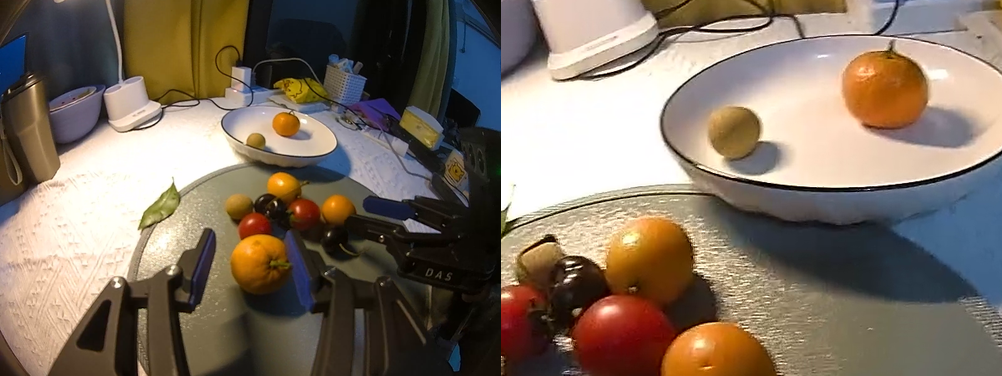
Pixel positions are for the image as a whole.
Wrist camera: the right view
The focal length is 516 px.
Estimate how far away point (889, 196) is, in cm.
17.1
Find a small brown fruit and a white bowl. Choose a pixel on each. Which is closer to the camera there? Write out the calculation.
Small brown fruit: at (734, 131), depth ≈ 23.1 cm
White bowl: at (960, 185), depth ≈ 17.5 cm
Depths: 17.5 < 23.1
Closer: white bowl
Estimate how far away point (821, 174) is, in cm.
22.8
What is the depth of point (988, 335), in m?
0.156
